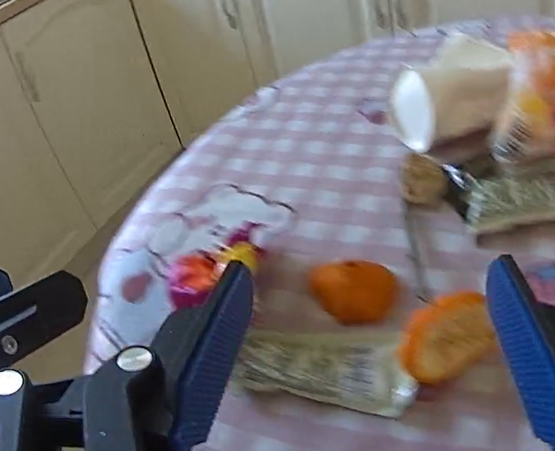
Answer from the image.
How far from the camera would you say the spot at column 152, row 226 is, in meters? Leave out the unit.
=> 0.283
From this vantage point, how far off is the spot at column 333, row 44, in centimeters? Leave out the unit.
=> 99.3
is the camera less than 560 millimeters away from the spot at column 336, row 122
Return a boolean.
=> True
